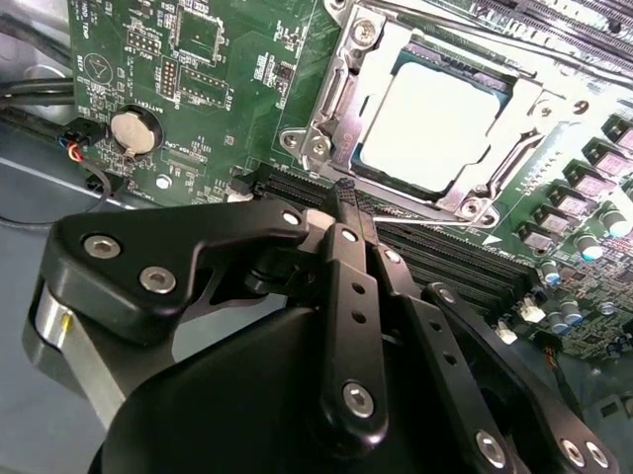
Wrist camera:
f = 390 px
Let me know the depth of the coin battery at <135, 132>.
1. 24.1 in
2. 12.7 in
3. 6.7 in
3
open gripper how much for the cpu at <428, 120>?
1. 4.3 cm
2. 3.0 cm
1
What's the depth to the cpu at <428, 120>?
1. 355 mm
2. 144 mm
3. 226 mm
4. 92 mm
2
